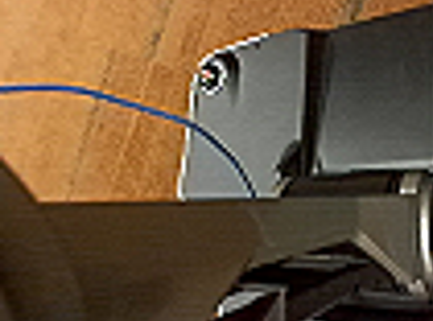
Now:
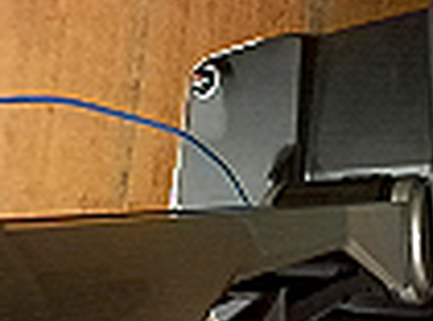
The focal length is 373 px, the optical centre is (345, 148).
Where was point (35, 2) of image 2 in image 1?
out of view
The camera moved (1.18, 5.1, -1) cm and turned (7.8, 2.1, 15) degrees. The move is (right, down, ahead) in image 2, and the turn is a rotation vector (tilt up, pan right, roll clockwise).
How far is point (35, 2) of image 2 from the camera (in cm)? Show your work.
Match in image 1: out of view, so can't triangulate
Estimated depth ≈ 139.5 cm
